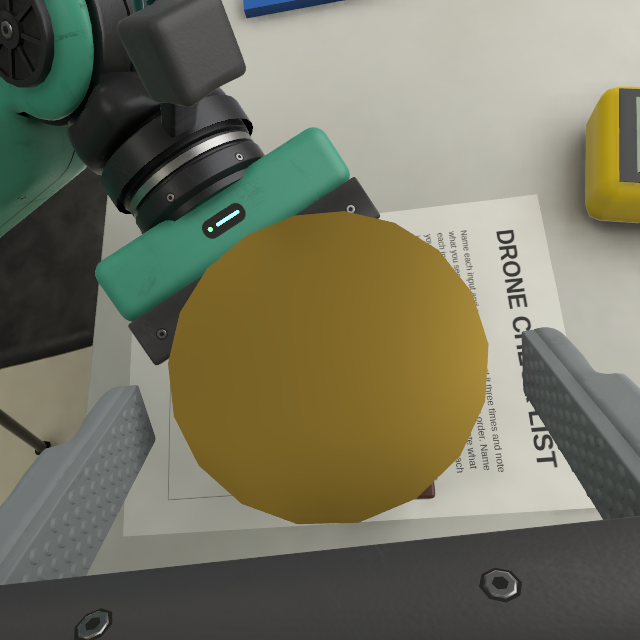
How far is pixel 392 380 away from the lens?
150mm

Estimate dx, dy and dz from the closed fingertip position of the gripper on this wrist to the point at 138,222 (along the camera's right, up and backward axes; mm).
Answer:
(-79, 61, -69)

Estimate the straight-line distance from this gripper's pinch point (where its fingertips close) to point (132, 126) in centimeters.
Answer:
13.2

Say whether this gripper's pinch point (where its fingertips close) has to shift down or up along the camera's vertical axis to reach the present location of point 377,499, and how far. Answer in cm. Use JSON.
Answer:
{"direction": "down", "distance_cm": 2.6}

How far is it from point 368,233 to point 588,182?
0.890ft

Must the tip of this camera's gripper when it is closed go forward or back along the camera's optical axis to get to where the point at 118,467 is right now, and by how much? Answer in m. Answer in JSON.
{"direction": "back", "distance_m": 0.018}

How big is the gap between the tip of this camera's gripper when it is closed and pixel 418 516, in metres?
0.211

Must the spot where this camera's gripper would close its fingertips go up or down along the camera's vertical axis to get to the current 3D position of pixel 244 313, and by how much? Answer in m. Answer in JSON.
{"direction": "up", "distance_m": 0.022}

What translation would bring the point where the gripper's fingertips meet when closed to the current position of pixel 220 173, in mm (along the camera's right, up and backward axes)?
(-42, 77, -54)

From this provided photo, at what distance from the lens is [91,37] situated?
203mm

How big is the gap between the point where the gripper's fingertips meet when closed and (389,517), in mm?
209

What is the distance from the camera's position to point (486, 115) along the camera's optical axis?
0.417m

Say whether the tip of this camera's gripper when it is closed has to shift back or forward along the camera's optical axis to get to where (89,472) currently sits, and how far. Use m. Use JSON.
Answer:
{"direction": "back", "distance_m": 0.034}

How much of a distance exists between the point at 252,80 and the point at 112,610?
0.450m

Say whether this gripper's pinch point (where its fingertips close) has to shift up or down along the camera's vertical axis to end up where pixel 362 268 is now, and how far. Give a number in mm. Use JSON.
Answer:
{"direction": "up", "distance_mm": 35}

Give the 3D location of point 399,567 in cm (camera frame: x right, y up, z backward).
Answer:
(1.0, -3.1, -7.0)

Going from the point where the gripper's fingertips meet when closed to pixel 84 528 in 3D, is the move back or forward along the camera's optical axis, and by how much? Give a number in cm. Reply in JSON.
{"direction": "back", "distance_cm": 3.9}

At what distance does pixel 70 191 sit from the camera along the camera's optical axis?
81.2 centimetres

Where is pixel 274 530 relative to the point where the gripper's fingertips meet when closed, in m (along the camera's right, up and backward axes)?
(-0.031, -0.112, -0.185)

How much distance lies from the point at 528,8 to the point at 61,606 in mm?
506
